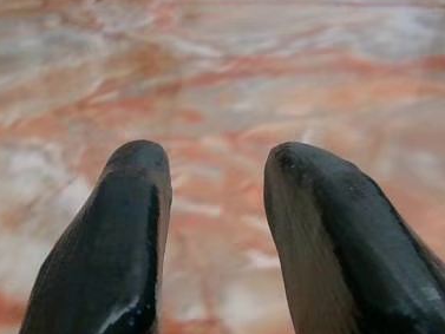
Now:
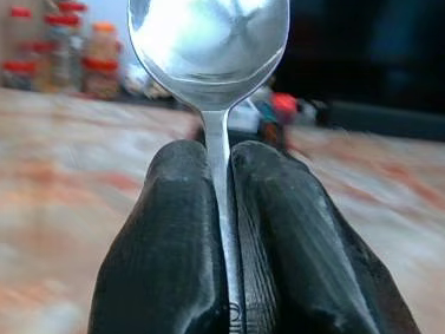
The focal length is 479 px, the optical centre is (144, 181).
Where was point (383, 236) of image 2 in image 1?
out of view
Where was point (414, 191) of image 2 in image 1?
out of view
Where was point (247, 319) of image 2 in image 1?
on the gripper
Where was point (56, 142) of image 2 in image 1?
[325, 29]
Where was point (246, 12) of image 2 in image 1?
out of view
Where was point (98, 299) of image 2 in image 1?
on the gripper
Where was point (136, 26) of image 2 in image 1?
out of view
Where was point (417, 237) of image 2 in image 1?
out of view
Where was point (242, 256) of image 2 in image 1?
on the gripper
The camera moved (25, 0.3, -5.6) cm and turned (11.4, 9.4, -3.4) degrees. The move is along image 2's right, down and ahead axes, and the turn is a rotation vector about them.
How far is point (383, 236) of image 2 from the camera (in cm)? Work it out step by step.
Same point in image 1: out of view, so can't triangulate
Estimated depth ≈ 47.2 cm
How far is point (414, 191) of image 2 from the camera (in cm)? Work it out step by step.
Same point in image 1: out of view, so can't triangulate
Estimated depth ≈ 59.5 cm
